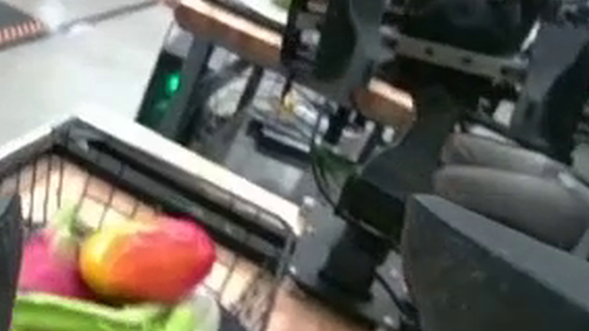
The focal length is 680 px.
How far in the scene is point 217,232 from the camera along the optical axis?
75.4cm

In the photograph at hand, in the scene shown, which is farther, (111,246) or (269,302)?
(269,302)

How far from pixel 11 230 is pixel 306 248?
0.71 metres

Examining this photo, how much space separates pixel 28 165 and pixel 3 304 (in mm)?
668

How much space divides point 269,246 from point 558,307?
69.7 centimetres

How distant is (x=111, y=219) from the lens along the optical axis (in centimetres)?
70.5

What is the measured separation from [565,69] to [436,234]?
31.7 centimetres

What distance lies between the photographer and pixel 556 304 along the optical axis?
0.08 metres

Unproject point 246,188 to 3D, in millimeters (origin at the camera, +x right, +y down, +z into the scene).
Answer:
(-65, 29, 892)

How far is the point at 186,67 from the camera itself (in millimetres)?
1971

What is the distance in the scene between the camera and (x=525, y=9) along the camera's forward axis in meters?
0.43

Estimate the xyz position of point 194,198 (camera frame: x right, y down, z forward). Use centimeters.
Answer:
(-11.9, 3.9, 79.3)

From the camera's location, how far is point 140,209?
747 millimetres

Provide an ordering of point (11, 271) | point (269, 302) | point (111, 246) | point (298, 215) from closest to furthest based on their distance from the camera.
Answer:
point (11, 271) < point (111, 246) < point (269, 302) < point (298, 215)

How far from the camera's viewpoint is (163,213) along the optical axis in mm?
761

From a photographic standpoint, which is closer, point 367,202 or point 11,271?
point 11,271

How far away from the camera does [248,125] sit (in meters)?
2.81

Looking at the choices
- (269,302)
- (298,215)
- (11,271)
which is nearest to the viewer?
(11,271)

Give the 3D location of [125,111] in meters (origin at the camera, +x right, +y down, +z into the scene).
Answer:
(-0.784, -0.249, 3.050)

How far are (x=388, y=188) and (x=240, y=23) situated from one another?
1.18 metres

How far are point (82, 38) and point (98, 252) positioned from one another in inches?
133.96

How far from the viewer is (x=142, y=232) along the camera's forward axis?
496mm
